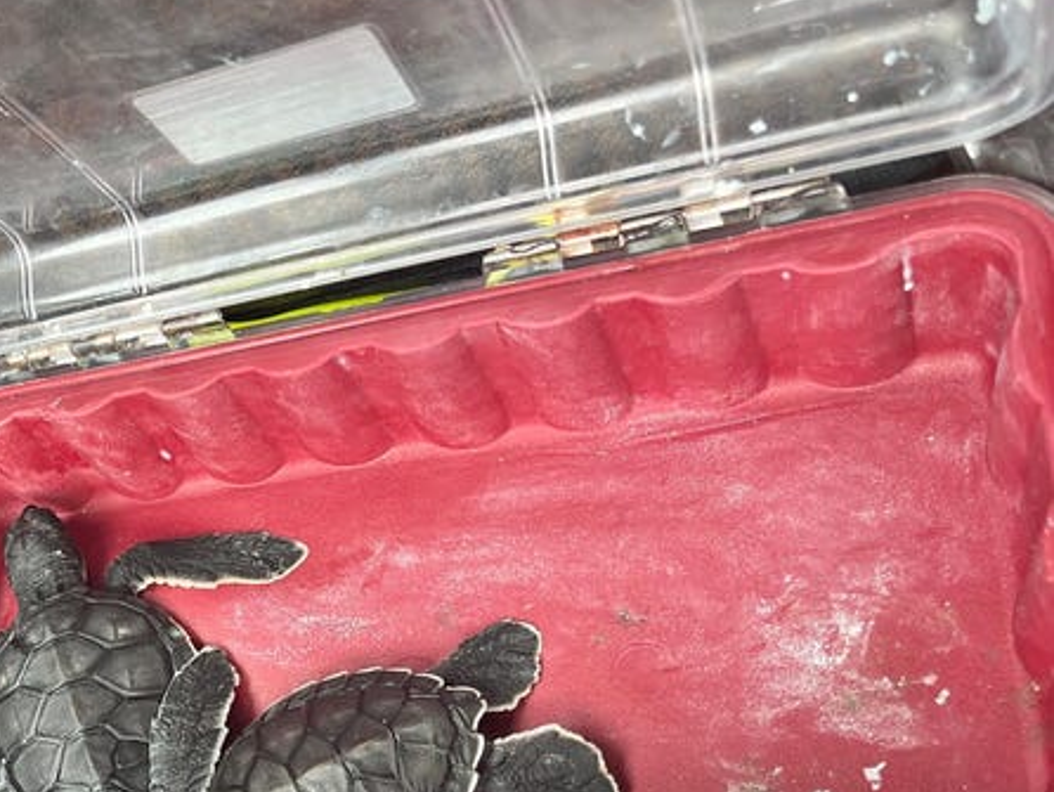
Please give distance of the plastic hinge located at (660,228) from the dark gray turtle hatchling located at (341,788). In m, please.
Roughly 0.121 metres

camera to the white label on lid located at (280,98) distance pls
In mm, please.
Roughly 347 millimetres

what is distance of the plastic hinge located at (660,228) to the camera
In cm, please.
Roughly 35.4 centimetres

